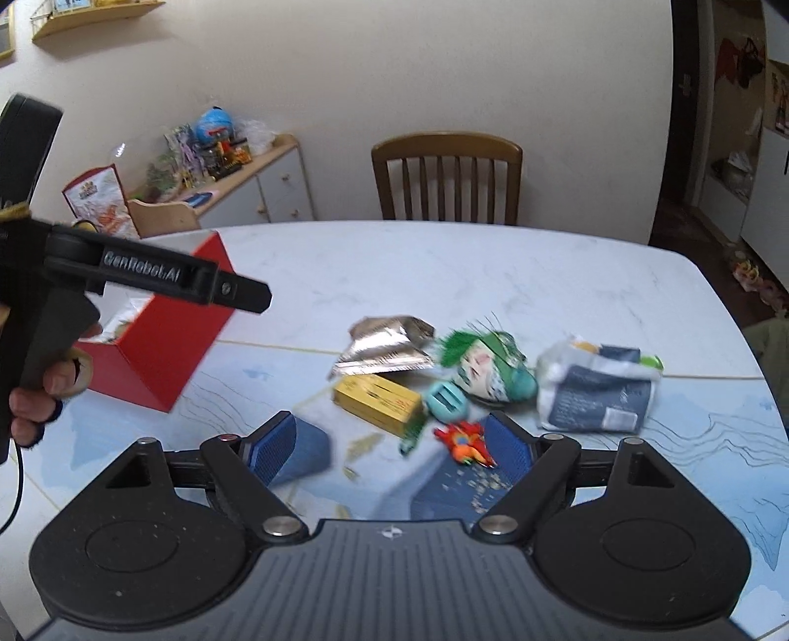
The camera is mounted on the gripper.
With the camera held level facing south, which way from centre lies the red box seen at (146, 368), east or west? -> east
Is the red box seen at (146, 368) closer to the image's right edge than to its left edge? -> no
